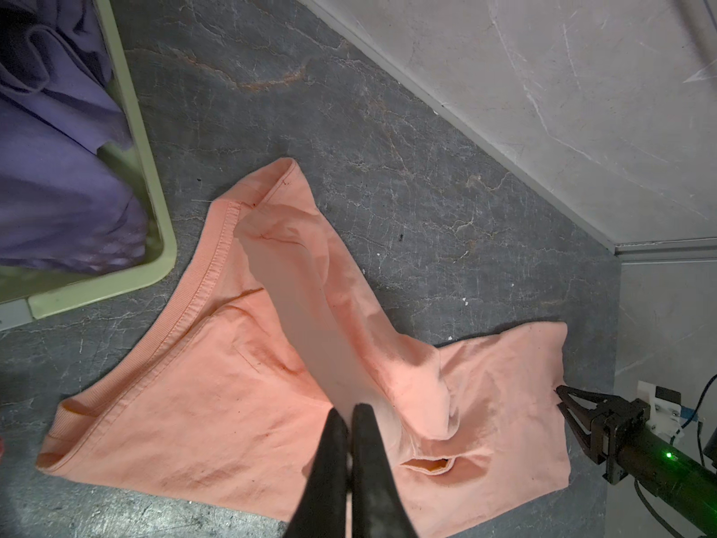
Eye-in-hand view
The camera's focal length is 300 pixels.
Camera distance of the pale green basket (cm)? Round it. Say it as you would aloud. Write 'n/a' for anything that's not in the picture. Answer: twenty-three centimetres
